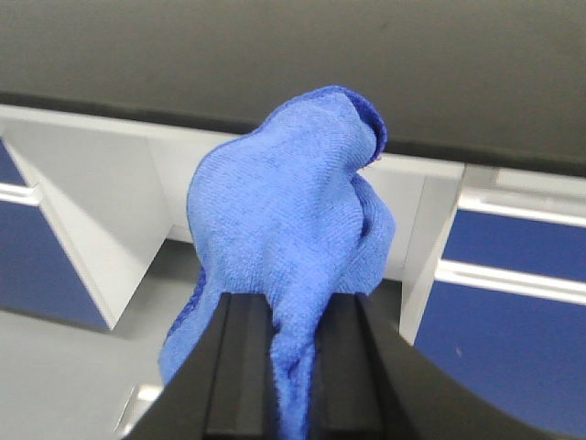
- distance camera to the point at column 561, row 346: 0.733 m
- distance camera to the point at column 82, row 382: 1.136 m
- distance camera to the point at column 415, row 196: 1.054 m
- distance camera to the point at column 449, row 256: 0.656 m
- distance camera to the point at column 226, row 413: 0.073 m
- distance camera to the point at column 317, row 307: 0.118 m
